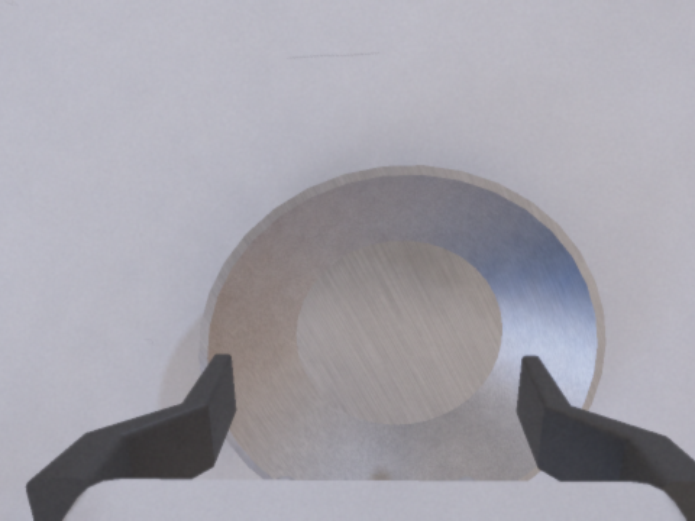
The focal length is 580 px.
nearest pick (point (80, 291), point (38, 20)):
point (38, 20)
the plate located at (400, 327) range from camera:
21.8 cm
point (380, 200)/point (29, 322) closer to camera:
point (380, 200)
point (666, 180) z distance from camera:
20.1 cm
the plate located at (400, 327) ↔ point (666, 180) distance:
11.0 cm
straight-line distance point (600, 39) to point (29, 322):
22.6 cm
